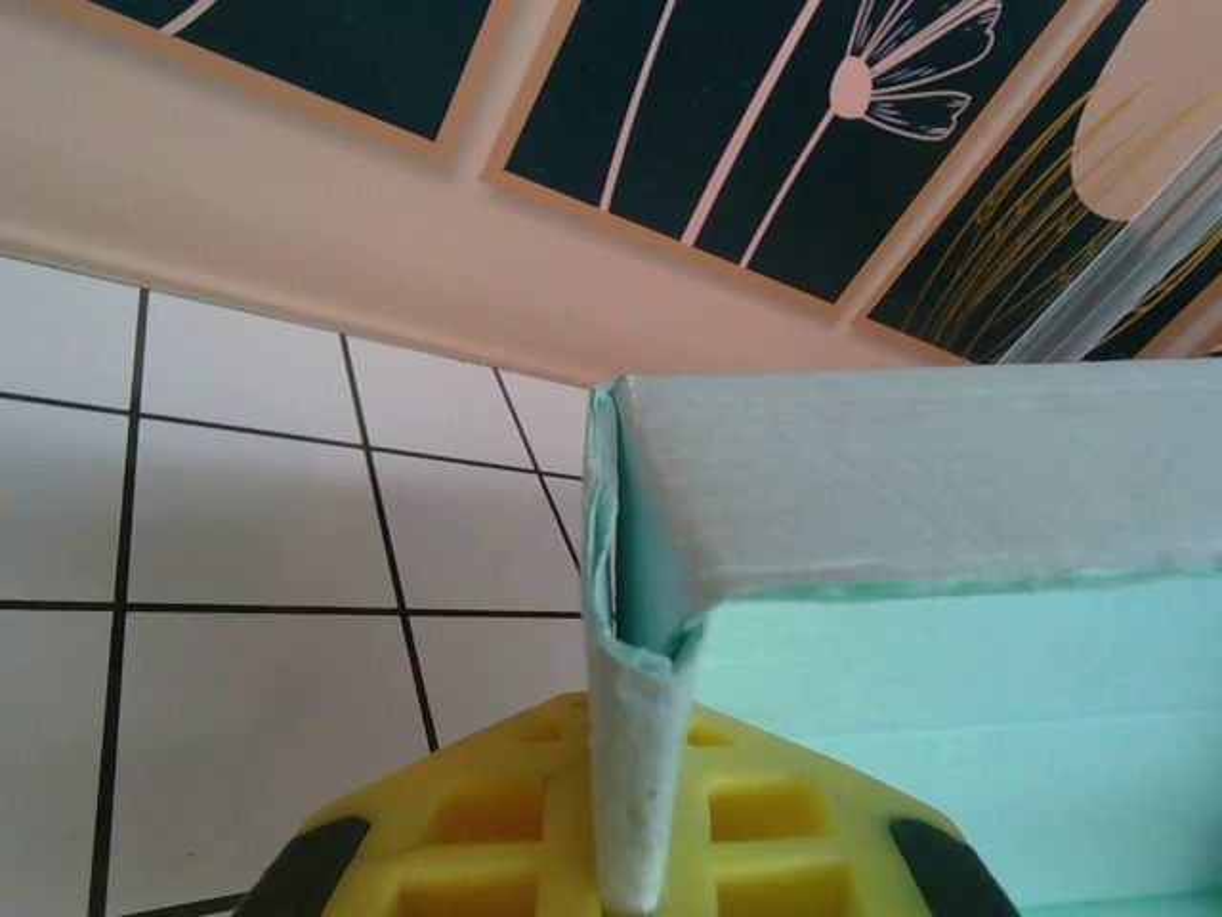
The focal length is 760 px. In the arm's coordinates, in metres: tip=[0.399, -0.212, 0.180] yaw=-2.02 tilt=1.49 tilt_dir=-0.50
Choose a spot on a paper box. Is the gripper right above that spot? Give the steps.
Paper box: at (944, 577)
Where the gripper would land: (618, 737)
Error right in the image ≈ -0.003 m
Error up in the image ≈ -0.022 m, after correcting for the viewing angle (in raw pixels, the point is above the landing spot)
Image right, in the arm's axes = (cos(yaw), sin(yaw)) = (cos(-2.02), sin(-2.02)) = (-0.434, -0.901)
Image up, in the arm's axes = (-sin(yaw), cos(yaw)) = (0.901, -0.434)
Move = error right × image right + error up × image up = -0.003 × (-0.434, -0.901) + (-0.022) × (0.901, -0.434) = (-0.019, 0.012) m
New position = tip + move = (0.399, -0.212) + (-0.019, 0.012) = (0.380, -0.200) m
Distance to move = √((-0.019)² + 0.012²) = 0.022 m
Lined up (within 0.02 m)? 0.022 ≥ 0.02, so no
